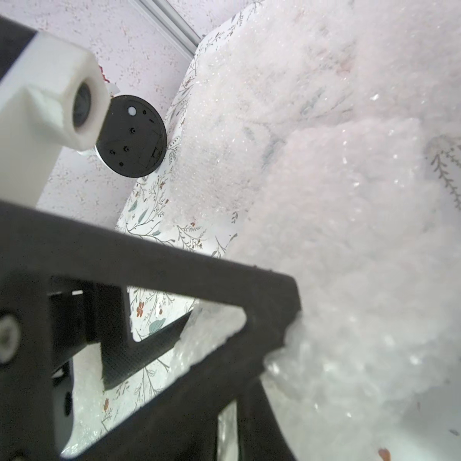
### The small alarm clock — how far ahead of the fingertips along the approach axis? Answer in cm. Digits only.
36.3

### Give the lateral move that would center the gripper on the small alarm clock. Answer in cm.
15.8 to the left

### From the wrist camera's point of view, how high or low is the small alarm clock relative to the gripper's aim? Answer in cm.
2.5 up

